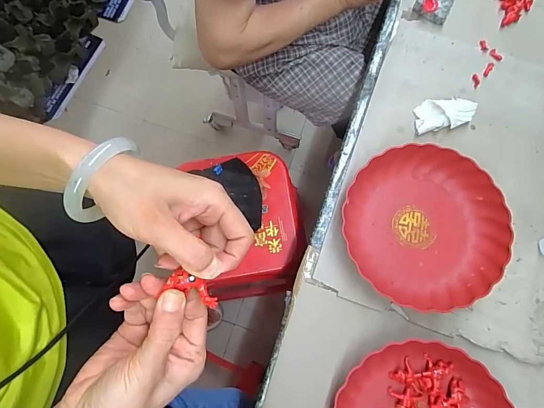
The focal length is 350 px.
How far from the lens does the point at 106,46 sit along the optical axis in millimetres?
1547

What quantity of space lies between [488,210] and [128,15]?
1594 mm

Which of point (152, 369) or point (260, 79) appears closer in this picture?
point (152, 369)

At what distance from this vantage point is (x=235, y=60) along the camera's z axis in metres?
0.57

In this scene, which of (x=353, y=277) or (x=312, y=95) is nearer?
(x=353, y=277)

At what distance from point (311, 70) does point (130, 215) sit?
605 mm

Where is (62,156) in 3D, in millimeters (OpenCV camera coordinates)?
(-136, -31, 227)

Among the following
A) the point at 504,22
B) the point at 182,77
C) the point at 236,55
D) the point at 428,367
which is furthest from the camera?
the point at 182,77

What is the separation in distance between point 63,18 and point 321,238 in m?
1.51

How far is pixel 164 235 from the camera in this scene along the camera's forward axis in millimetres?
220

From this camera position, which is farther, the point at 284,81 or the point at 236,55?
the point at 284,81

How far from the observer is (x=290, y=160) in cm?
137.2

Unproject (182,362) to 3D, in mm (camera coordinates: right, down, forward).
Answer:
(-66, 117, 258)

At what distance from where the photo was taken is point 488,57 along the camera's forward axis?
2.058ft

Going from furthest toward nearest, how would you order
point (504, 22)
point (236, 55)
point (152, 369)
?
point (504, 22) > point (236, 55) > point (152, 369)

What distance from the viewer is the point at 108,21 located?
153.5 cm

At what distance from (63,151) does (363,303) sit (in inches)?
17.46

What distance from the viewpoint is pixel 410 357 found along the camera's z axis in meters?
0.51

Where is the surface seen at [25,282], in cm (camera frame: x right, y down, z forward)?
(-24.9, 7.9, 35.3)

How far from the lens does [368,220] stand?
21.95 inches

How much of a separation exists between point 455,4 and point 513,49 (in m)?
0.13

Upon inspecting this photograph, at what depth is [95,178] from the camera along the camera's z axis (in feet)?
0.72

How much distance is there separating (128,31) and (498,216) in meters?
1.59
